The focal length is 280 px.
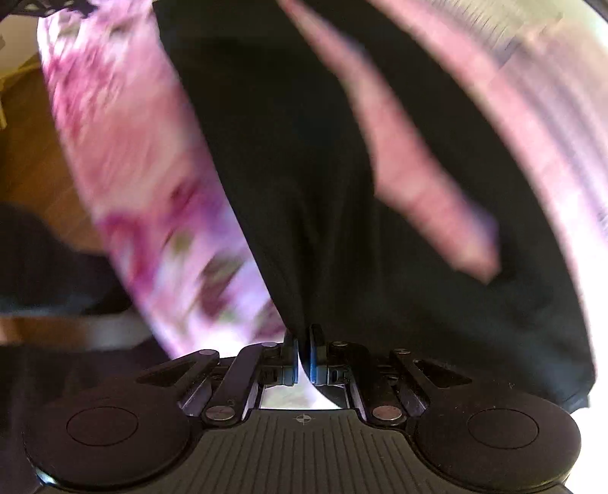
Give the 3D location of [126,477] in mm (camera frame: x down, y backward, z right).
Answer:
(38, -33, -31)

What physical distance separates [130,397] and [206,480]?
0.033m

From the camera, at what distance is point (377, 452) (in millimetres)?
46

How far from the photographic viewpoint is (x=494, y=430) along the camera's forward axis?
0.044 m

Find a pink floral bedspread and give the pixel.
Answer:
(144, 198)

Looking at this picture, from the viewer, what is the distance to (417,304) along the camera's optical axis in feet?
0.779

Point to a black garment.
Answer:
(304, 171)

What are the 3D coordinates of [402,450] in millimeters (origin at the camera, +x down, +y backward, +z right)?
(37, -45, 21)

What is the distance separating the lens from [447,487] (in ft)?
0.111

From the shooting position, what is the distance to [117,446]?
0.040 meters

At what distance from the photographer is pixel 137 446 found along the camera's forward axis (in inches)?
1.65

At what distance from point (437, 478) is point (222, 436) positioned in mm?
44

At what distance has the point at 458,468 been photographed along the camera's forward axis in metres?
0.037

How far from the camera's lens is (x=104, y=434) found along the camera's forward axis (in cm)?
4.2

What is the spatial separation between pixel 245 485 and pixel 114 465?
1.01 inches

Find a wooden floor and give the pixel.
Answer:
(27,160)
